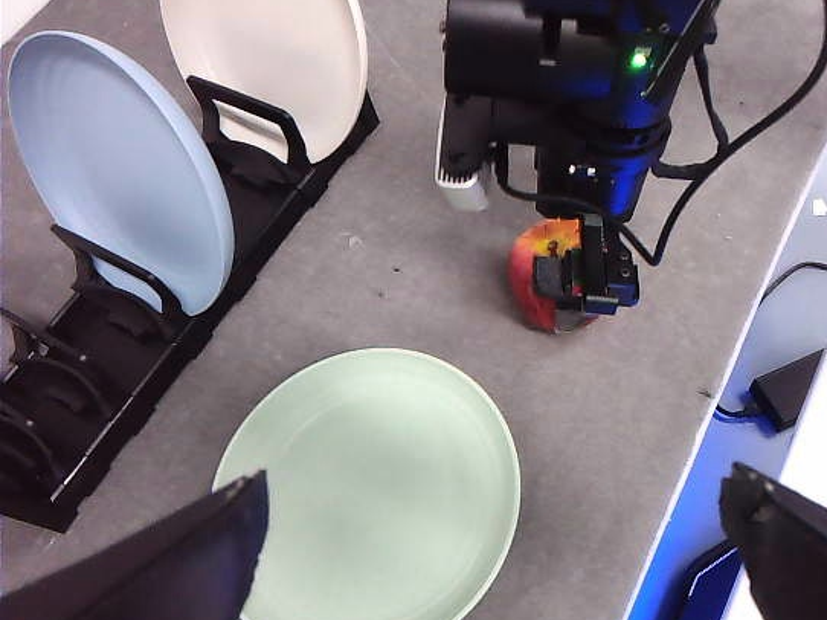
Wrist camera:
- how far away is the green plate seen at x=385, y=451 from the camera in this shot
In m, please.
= 0.474
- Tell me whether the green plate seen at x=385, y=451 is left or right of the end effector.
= left
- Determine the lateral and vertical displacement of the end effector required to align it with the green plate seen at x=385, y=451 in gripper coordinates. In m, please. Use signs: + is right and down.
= [-0.078, 0.160]
